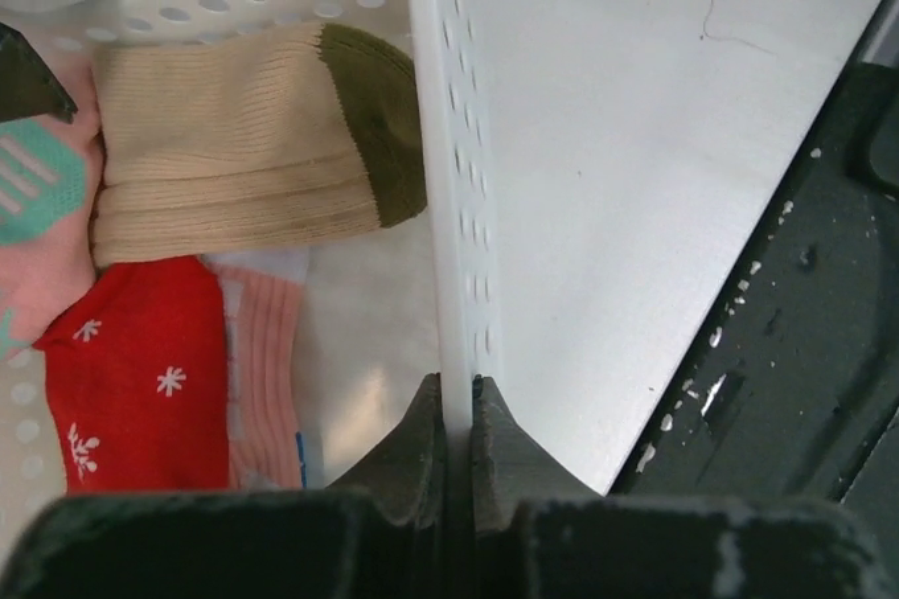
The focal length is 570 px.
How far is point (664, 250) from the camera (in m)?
0.193
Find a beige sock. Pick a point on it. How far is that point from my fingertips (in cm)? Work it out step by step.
Where the fingertips would meet: pixel (462, 387), depth ~ 14.9 cm
Beige sock: pixel (249, 144), depth ~ 18.0 cm
Ahead = object depth - fingertip depth = 18.0 - 14.9 = 3.1 cm
Right of the fingertips ~ -6.8 cm
Down from the fingertips ~ -7.3 cm
Distance = sqrt(ahead**2 + right**2 + down**2) = sqrt(3.1**2 + (-6.8)**2 + (-7.3)**2) = 10.4 cm
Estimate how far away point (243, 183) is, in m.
0.184
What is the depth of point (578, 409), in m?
0.202
